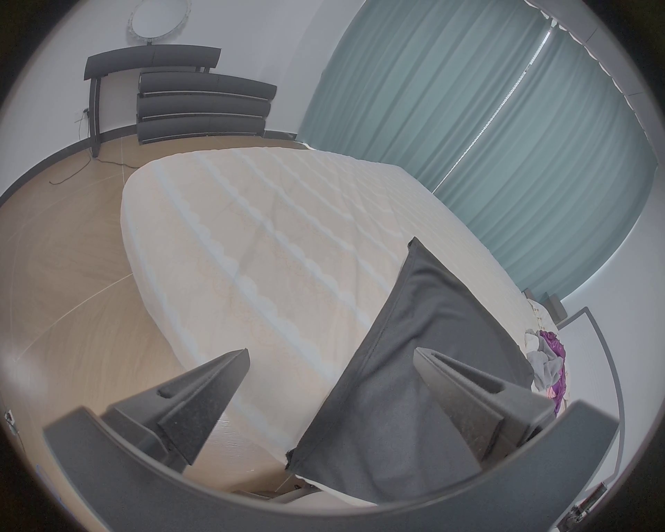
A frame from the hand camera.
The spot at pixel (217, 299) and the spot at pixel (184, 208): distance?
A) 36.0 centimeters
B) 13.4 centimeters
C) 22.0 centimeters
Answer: B
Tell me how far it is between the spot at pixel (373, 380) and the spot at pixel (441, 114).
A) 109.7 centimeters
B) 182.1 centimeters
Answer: B
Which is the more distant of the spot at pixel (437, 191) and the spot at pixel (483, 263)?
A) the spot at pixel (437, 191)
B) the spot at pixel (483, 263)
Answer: A
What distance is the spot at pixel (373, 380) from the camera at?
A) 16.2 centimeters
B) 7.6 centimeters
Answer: A
